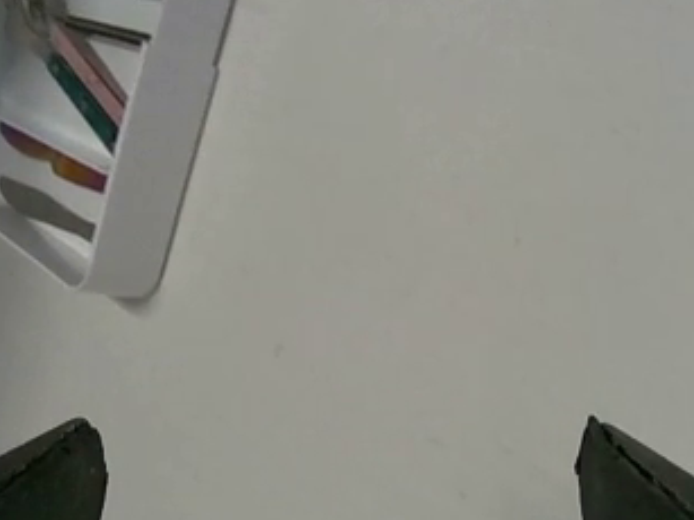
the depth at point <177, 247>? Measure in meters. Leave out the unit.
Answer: 0.488
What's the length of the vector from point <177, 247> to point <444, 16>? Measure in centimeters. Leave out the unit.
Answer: 20.0
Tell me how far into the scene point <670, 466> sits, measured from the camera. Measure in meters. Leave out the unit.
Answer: 0.115
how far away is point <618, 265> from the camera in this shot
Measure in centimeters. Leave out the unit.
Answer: 29.5
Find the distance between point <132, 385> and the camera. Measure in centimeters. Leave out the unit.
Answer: 50.5
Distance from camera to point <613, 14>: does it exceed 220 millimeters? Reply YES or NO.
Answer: YES
